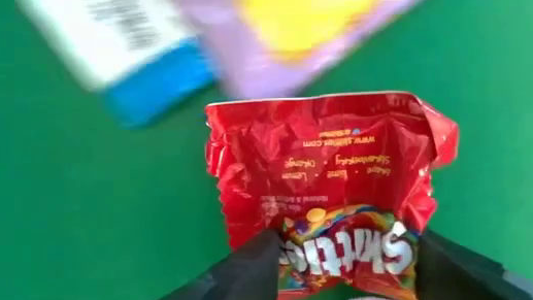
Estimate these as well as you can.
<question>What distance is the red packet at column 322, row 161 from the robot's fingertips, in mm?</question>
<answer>32</answer>
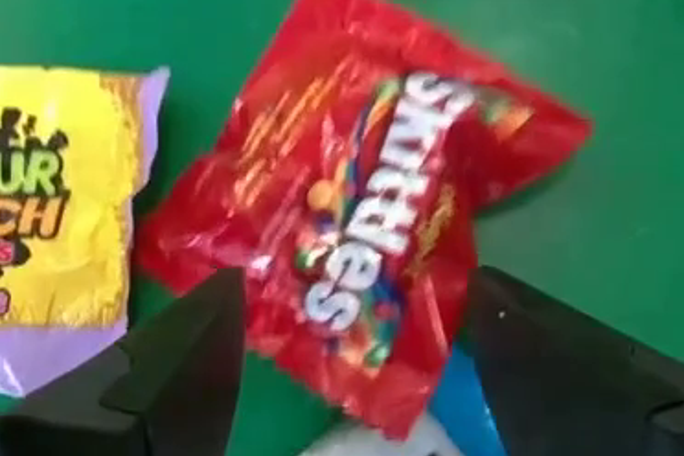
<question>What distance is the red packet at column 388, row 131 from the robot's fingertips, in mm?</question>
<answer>34</answer>
